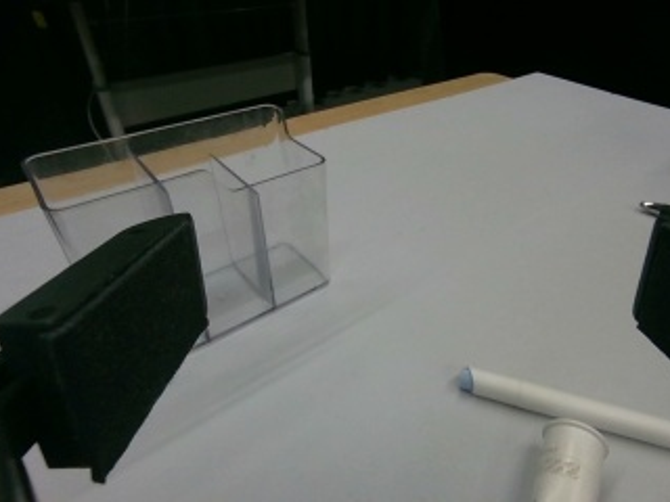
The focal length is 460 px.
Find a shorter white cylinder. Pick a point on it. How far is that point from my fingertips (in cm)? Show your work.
Where the fingertips would meet: pixel (407, 231), depth ≈ 10.8 cm
Shorter white cylinder: pixel (574, 454), depth ≈ 18.1 cm
Forward = object depth - fingertip depth = 18.1 - 10.8 = 7.3 cm
Right of the fingertips ≈ 7.0 cm
Down from the fingertips ≈ 8.6 cm
Distance = sqrt(forward^2 + right^2 + down^2) = sqrt(7.3^2 + 7.0^2 + 8.6^2) = 13.3 cm
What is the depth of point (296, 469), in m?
0.198
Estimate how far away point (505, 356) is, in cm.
25.2
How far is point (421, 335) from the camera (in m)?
0.264
